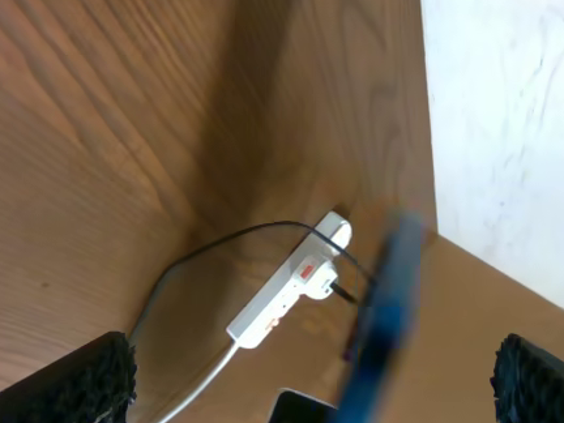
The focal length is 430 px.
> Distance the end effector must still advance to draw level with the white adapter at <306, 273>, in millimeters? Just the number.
361
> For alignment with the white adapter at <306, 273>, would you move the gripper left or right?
left
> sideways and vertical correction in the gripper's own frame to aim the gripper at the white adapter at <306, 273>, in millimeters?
16 left, 228 down
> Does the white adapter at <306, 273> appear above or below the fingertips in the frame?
above
